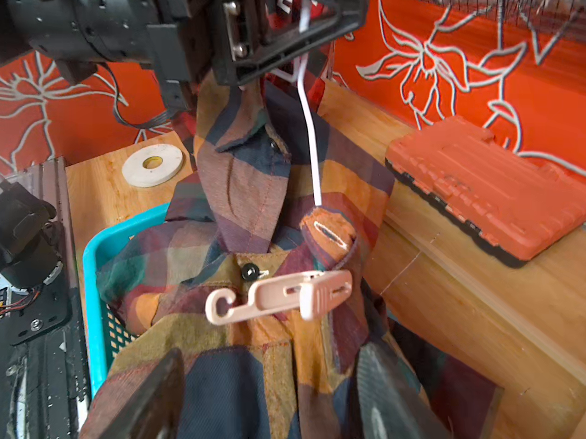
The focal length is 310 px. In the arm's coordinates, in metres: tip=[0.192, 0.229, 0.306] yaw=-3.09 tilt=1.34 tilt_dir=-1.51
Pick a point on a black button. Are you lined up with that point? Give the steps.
Black button: pixel (248, 272)
Spot straight below the gripper: (278, 438)
Offset right in the image: about -0.021 m
Offset up in the image: about 0.090 m
Image right, in the arm's axes = (cos(yaw), sin(yaw)) = (cos(-3.09), sin(-3.09)) = (-0.999, -0.052)
Image up, in the arm's axes = (-sin(yaw), cos(yaw)) = (0.052, -0.999)
Move = offset right * image right + offset up * image up = -0.021 * (-0.999, -0.052) + 0.090 * (0.052, -0.999) = (0.026, -0.089) m
Goal = tip + move = (0.192, 0.229) + (0.026, -0.089) = (0.218, 0.140) m
Length of the move = sqrt(0.026^2 + (-0.089)^2) = 0.093 m
Lined up (within 0.02 m)? 0.093 >= 0.02, so no
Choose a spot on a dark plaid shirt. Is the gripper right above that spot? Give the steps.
Dark plaid shirt: pixel (238, 395)
Spot straight below the gripper: (278, 438)
Offset right in the image: about -0.019 m
Offset up in the image: about 0.014 m
Image right, in the arm's axes = (cos(yaw), sin(yaw)) = (cos(-3.09), sin(-3.09)) = (-0.999, -0.052)
Image up, in the arm's axes = (-sin(yaw), cos(yaw)) = (0.052, -0.999)
Move = offset right * image right + offset up * image up = -0.019 * (-0.999, -0.052) + 0.014 * (0.052, -0.999) = (0.020, -0.013) m
Goal = tip + move = (0.192, 0.229) + (0.020, -0.013) = (0.212, 0.216) m
Length of the move = sqrt(0.020^2 + (-0.013)^2) = 0.024 m
Lined up (within 0.02 m)? 0.024 >= 0.02, so no
